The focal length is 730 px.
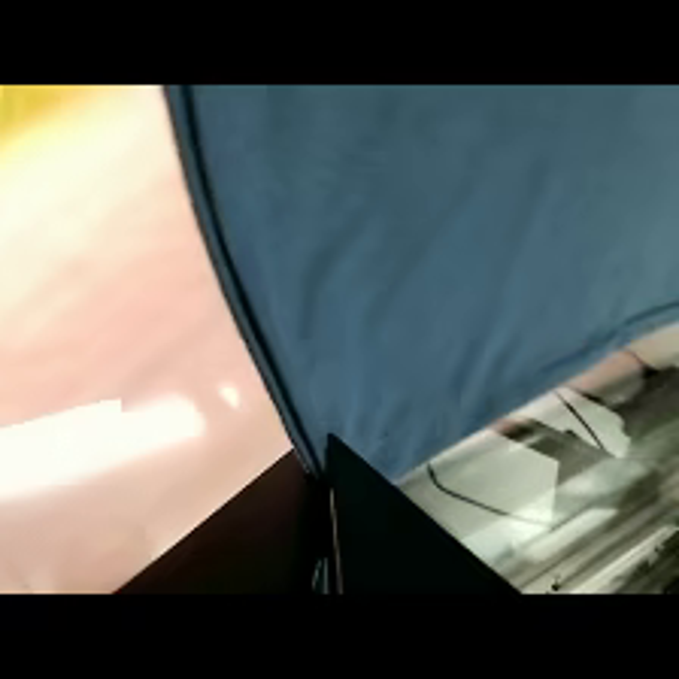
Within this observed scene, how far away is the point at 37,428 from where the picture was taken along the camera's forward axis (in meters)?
0.211

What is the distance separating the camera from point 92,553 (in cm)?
24.5
